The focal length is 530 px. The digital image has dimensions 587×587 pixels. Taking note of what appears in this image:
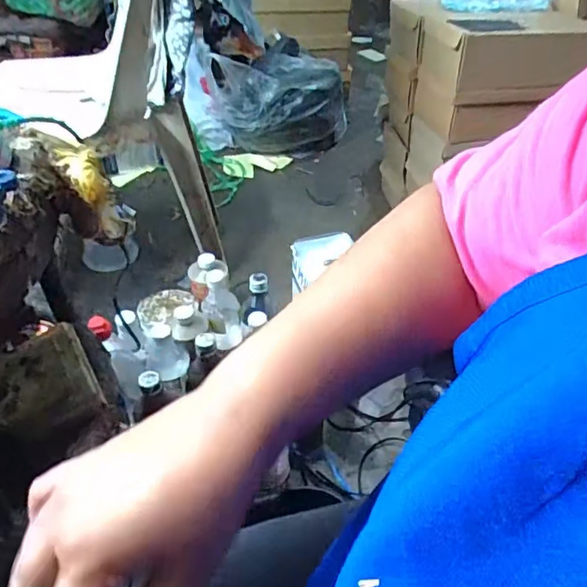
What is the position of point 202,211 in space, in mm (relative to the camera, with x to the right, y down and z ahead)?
(-172, -161, 1041)

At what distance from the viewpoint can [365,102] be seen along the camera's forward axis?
1.779 m

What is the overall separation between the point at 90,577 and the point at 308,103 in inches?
58.67

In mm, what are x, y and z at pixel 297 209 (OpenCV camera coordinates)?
(16, -232, 1456)

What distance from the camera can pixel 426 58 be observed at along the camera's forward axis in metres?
0.958

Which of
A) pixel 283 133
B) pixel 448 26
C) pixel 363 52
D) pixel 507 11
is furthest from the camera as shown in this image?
pixel 363 52

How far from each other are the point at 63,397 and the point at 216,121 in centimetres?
118.7

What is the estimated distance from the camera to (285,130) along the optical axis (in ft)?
5.164

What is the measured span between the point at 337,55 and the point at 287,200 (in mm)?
691

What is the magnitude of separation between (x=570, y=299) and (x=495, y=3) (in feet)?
3.842

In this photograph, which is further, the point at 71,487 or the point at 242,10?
the point at 242,10

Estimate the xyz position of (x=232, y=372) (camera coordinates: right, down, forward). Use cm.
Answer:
(-3.0, 4.1, 28.0)

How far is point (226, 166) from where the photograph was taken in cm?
154.3

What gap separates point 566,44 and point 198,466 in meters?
1.060

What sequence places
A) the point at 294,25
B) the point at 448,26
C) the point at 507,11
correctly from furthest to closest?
1. the point at 294,25
2. the point at 507,11
3. the point at 448,26

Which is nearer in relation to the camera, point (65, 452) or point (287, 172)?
point (65, 452)

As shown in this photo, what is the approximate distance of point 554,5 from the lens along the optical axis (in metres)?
1.083

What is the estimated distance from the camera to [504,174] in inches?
10.40

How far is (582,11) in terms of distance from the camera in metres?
1.076

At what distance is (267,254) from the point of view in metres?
1.232

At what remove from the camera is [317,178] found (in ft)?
5.045

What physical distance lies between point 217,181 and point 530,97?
84.3cm

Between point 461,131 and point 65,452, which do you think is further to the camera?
point 461,131
